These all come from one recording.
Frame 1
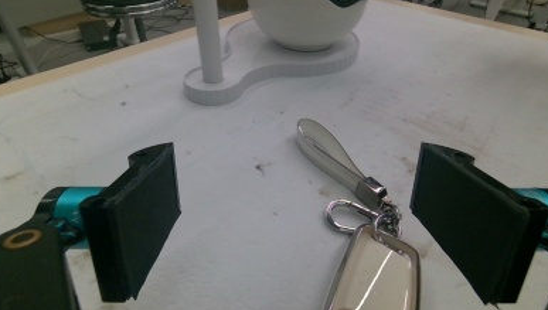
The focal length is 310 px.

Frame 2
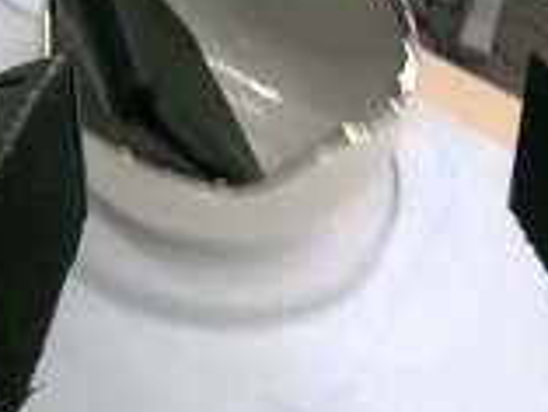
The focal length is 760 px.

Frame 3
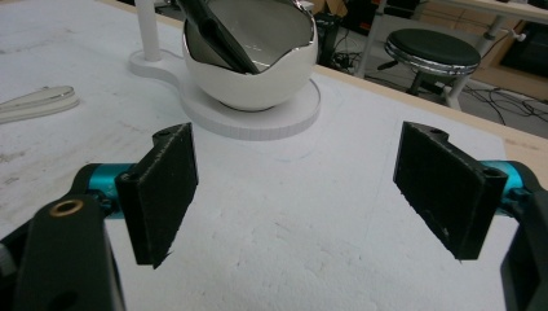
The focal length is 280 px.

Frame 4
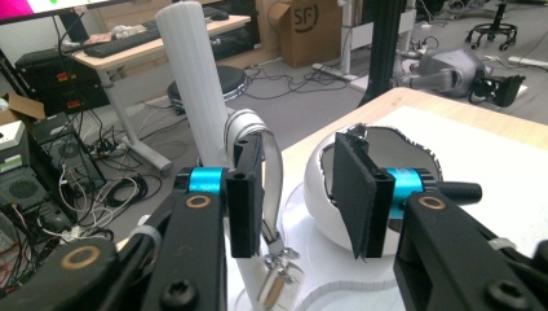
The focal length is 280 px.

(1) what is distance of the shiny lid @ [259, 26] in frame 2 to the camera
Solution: 30.2cm
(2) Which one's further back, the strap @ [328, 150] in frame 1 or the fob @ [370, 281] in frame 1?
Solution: the strap
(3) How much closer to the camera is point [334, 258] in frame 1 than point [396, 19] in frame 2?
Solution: 8.3cm
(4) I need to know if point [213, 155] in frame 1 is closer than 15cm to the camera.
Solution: no
